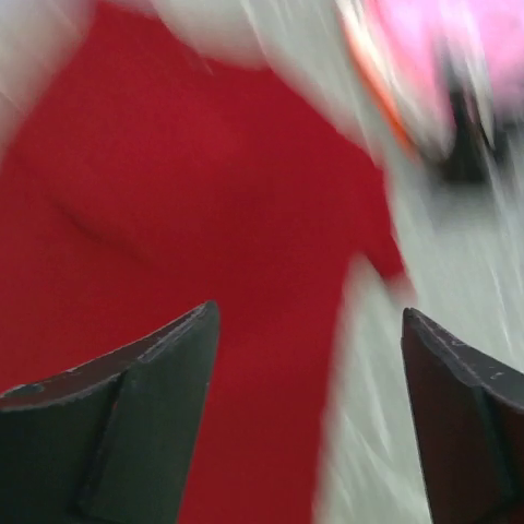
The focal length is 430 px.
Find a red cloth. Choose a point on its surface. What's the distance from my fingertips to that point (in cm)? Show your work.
Where the fingertips would meet: pixel (308, 315), depth ≈ 14.9 cm
Red cloth: pixel (164, 185), depth ≈ 44.9 cm
Forward = object depth - fingertip depth = 44.9 - 14.9 = 30.0 cm
Right of the fingertips ≈ -16.4 cm
Down from the fingertips ≈ -10.2 cm
Straight-line distance = sqrt(forward^2 + right^2 + down^2) = sqrt(30.0^2 + (-16.4)^2 + (-10.2)^2) = 35.7 cm
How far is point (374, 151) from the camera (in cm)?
59.8
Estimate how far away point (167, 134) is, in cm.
47.2
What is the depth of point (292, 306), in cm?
45.7
